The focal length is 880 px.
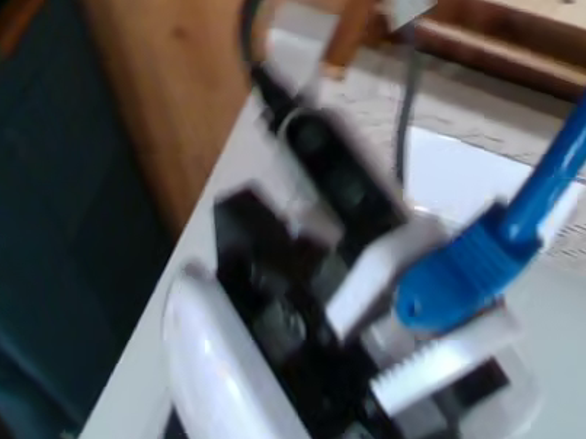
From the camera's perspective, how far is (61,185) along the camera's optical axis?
256.8 cm

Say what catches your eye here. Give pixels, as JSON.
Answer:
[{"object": "blue-booted plug", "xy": [458, 275]}]

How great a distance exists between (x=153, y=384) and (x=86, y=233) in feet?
3.864

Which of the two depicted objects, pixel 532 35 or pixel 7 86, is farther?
pixel 7 86

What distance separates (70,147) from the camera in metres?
2.556

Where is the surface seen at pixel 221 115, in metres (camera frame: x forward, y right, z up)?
(2.543, -0.204, 0.298)

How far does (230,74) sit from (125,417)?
3.263 feet

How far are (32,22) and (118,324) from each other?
134.8 cm

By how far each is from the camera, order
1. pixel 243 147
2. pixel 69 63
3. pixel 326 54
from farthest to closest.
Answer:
pixel 69 63 > pixel 243 147 > pixel 326 54

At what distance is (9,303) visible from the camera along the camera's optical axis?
2.499m

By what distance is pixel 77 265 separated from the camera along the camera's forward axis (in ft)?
9.209

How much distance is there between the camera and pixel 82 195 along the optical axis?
8.851 ft

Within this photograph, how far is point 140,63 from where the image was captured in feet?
8.039

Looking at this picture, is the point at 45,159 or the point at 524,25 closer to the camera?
the point at 524,25

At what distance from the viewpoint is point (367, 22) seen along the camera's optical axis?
1501 millimetres

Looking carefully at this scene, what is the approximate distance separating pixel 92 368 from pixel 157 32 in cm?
137.1

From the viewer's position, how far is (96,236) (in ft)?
9.421

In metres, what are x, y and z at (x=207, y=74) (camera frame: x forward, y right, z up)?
(2.370, -0.229, 0.386)
